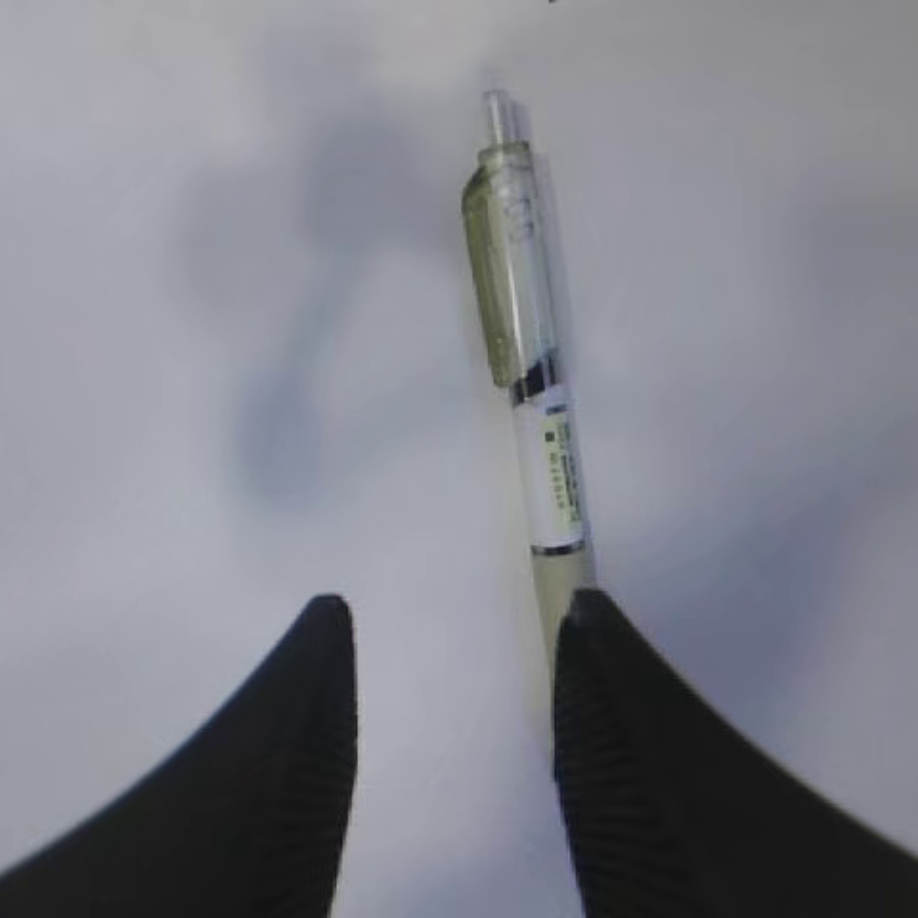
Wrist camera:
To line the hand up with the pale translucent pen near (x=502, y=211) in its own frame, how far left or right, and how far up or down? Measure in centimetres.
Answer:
1.3 centimetres to the right, 3.2 centimetres up
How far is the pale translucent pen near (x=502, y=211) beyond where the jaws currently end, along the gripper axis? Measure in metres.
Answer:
0.098 metres
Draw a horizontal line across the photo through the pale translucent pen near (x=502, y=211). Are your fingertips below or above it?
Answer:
below
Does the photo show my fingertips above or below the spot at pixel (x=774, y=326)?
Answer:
below
